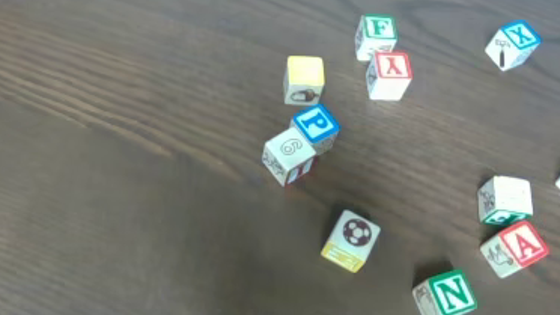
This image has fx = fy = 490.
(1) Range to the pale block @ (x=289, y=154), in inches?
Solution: approx. 15.0 inches
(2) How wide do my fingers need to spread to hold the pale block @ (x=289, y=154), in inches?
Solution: approx. 1.5 inches
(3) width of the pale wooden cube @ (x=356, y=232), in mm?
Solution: approx. 29 millimetres
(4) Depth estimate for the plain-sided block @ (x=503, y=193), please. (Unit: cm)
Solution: approx. 38.3 centimetres
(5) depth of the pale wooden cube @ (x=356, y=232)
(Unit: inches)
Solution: approx. 14.0 inches
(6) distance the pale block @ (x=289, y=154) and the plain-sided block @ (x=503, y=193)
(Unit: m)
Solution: approx. 0.171 metres
